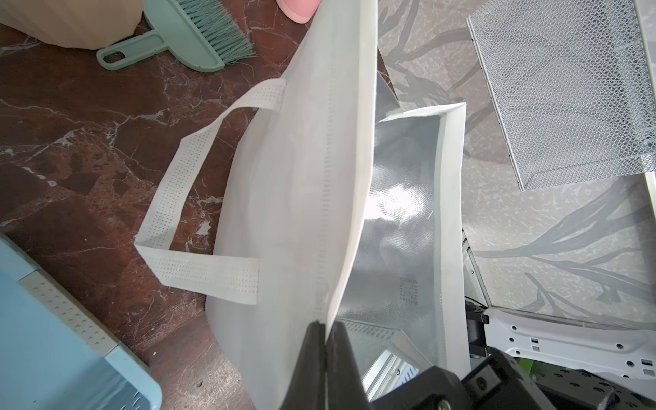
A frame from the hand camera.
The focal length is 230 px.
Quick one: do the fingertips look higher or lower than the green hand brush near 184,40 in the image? The fingertips are lower in the image.
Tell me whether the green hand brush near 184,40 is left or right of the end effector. Confirmed: left.
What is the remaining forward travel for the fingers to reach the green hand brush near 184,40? About 0.327 m along the axis.
